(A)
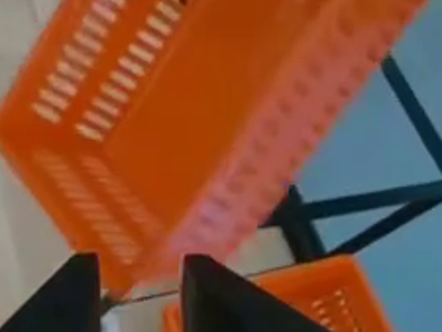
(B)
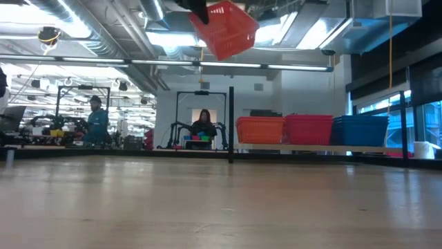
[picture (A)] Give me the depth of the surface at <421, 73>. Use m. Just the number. 2.15
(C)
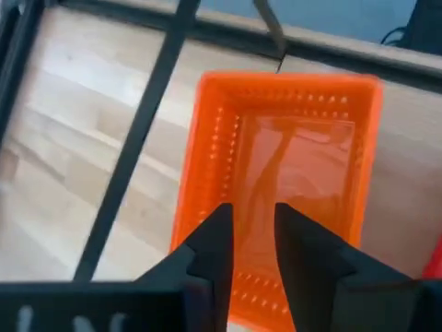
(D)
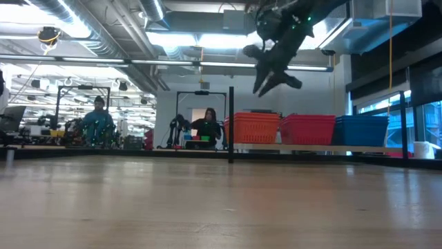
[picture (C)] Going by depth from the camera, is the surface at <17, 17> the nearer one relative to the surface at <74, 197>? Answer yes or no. No.
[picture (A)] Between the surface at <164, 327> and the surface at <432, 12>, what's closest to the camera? surface at <164, 327>
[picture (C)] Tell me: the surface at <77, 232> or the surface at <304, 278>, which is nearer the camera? surface at <304, 278>
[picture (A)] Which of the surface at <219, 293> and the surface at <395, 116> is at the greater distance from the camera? surface at <395, 116>
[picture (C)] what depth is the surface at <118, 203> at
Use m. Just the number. 0.38
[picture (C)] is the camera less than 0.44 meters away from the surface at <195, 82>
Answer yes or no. Yes.
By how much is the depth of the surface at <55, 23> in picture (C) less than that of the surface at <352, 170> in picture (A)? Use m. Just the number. 1.35
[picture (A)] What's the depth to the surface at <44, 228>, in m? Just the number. 0.51
